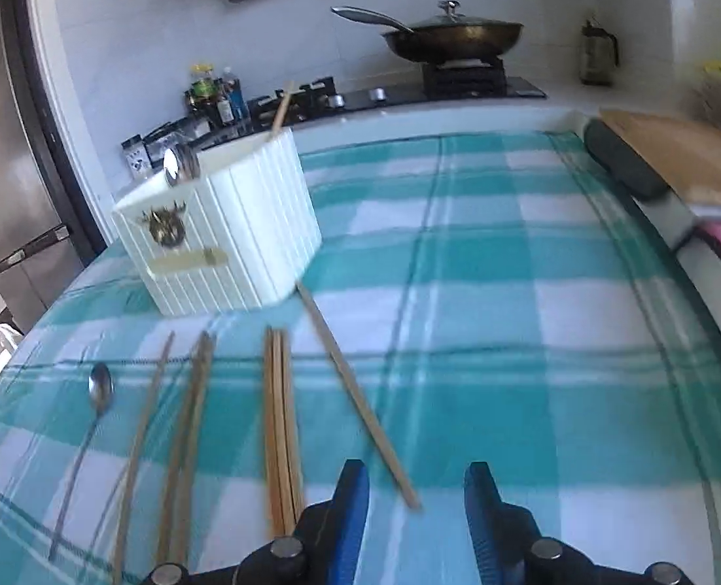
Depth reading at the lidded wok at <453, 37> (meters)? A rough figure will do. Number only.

0.72

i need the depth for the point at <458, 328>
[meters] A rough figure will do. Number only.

0.27

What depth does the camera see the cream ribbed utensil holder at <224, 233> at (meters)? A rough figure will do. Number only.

0.31

